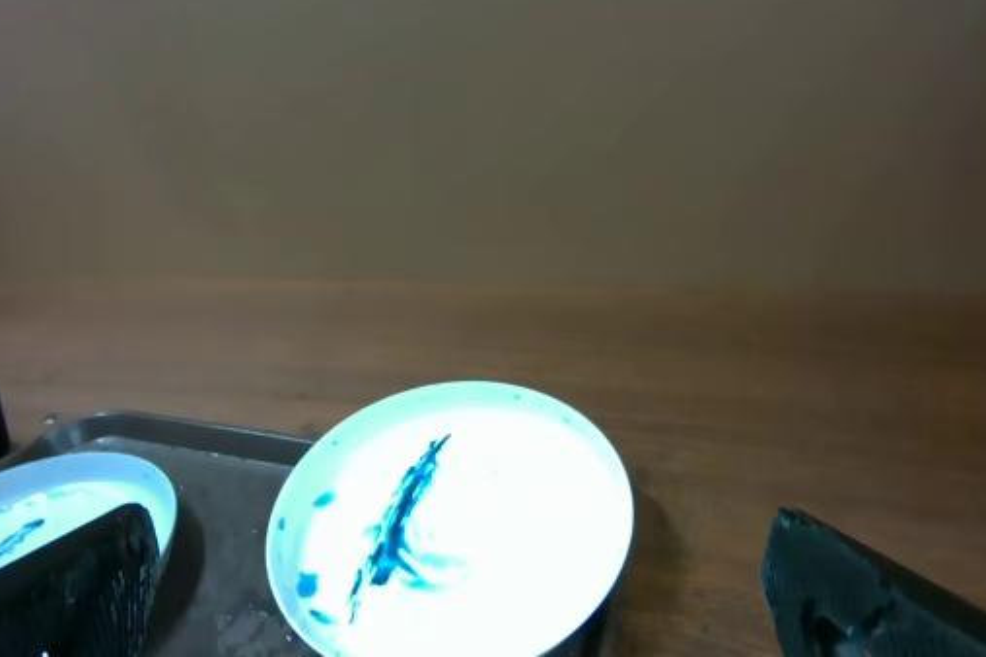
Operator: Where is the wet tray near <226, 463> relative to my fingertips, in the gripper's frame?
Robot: Left: 15.7 cm, down: 19.7 cm, forward: 26.1 cm
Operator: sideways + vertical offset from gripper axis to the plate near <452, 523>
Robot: Left: 0.6 cm, down: 17.2 cm
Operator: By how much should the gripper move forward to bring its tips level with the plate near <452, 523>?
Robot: 18.2 cm
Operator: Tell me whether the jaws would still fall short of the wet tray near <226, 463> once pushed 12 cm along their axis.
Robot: Yes
